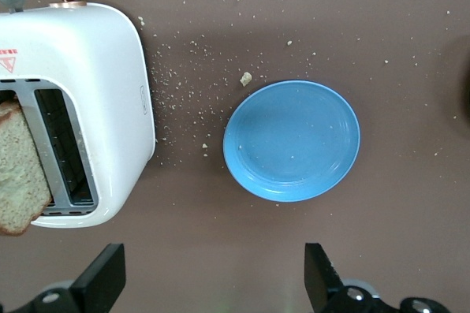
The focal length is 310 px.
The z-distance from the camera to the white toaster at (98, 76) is 27.7 cm.
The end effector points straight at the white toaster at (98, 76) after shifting 11.4 cm to the left and 10.5 cm up.
